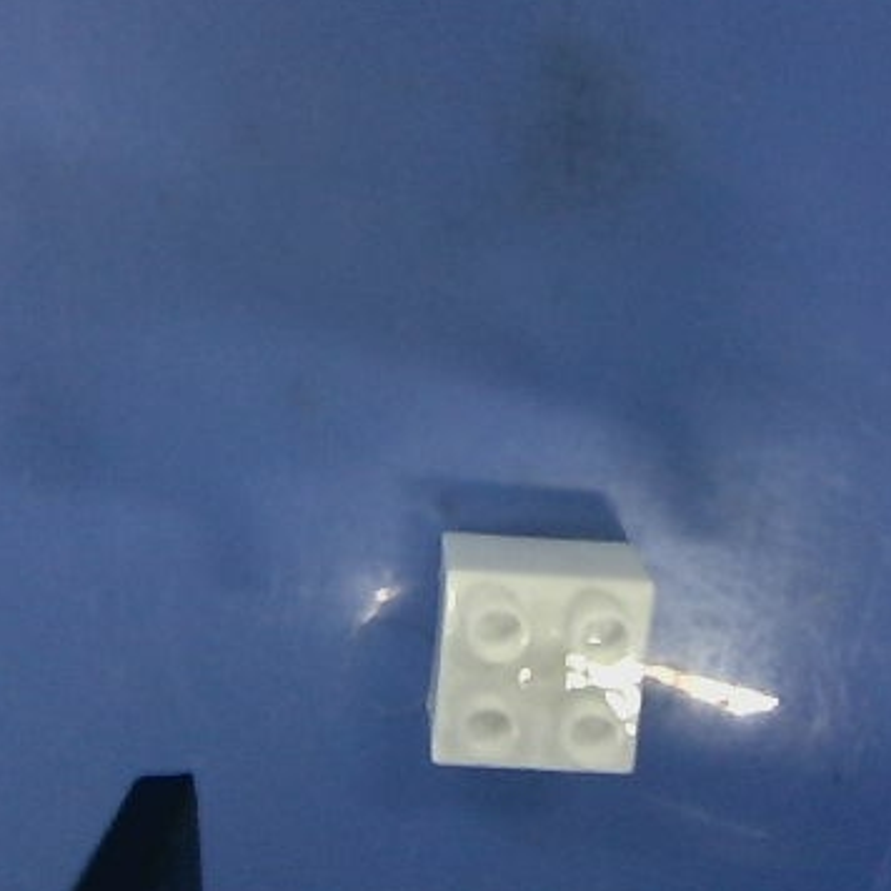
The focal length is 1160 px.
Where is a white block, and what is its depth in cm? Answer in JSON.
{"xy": [541, 616], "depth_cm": 18.5}
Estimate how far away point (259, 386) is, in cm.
19.7
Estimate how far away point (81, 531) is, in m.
0.200
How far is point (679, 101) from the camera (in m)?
0.191
